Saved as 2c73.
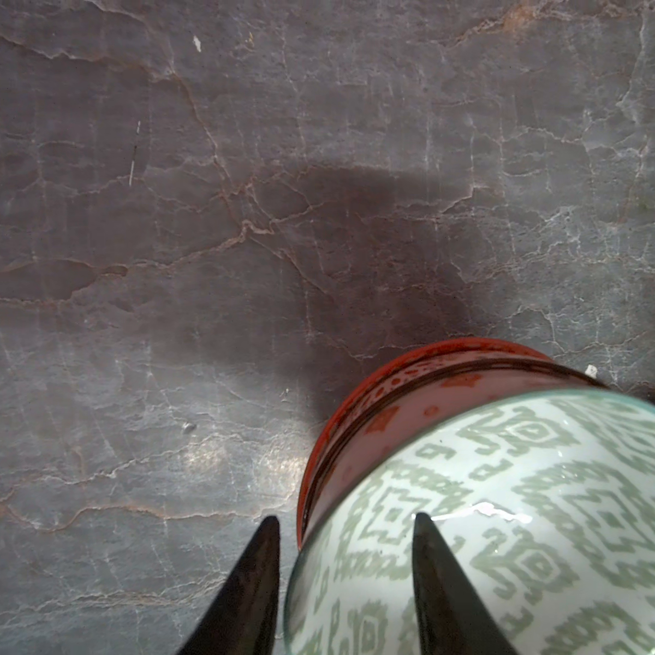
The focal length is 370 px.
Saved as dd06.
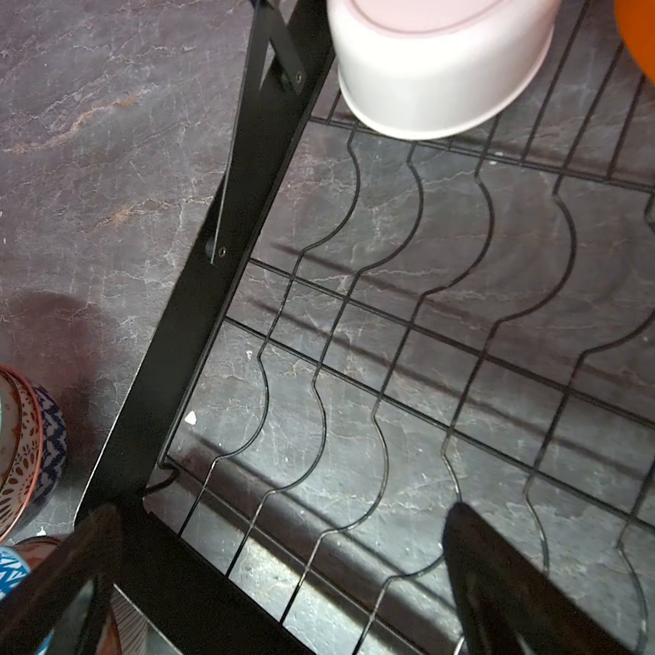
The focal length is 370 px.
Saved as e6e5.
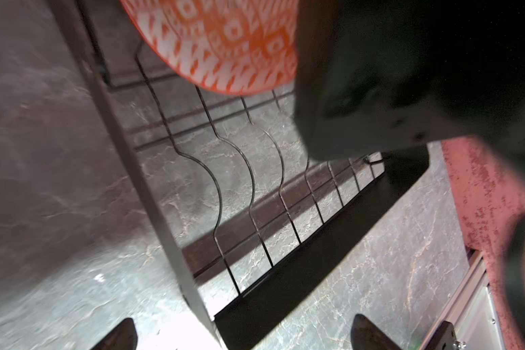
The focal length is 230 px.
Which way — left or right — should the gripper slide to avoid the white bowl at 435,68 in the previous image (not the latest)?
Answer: left
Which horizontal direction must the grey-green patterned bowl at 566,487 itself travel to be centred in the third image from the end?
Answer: left
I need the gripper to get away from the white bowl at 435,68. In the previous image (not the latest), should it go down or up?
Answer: down
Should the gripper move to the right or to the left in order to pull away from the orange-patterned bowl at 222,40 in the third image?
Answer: right
